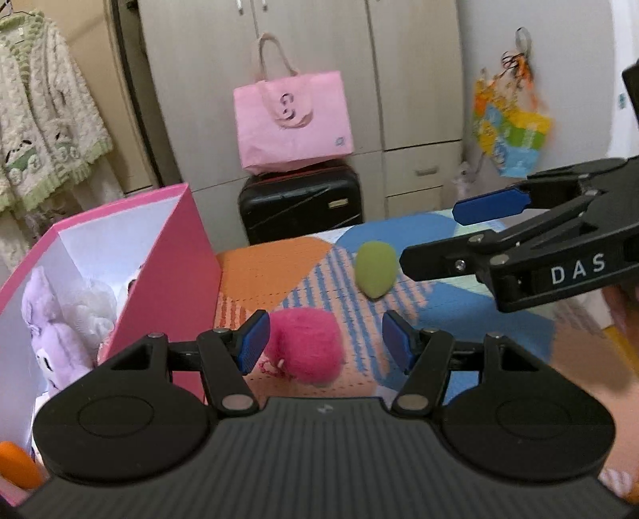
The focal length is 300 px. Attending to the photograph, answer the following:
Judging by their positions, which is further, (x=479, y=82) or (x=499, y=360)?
(x=479, y=82)

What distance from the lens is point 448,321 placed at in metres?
0.225

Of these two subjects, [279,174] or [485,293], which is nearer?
[485,293]

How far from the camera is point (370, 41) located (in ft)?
2.510

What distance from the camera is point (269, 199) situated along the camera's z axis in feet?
2.577

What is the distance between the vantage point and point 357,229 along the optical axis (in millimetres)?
353

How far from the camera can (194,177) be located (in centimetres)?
91.4

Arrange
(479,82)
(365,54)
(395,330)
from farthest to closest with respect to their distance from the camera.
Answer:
(365,54)
(479,82)
(395,330)

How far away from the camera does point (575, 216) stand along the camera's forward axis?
8.4 cm

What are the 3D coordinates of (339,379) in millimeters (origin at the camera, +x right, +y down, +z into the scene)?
(12, 95, 200)

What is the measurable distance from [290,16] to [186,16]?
0.315m

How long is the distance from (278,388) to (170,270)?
11.4cm

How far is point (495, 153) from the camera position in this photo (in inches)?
26.98

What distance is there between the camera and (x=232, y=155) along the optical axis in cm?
90.1

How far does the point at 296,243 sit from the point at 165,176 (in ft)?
3.150

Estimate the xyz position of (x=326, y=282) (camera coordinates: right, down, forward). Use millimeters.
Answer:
(4, 35, 286)

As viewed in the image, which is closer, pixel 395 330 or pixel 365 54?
pixel 395 330

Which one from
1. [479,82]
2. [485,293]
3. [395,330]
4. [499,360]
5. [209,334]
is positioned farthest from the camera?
[479,82]

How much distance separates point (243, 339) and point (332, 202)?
71.5 centimetres

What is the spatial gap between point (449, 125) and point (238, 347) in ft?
3.660

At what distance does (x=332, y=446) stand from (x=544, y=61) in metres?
0.862

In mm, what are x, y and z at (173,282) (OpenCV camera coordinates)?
(-105, 25, 192)

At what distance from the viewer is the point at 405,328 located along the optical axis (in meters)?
0.116
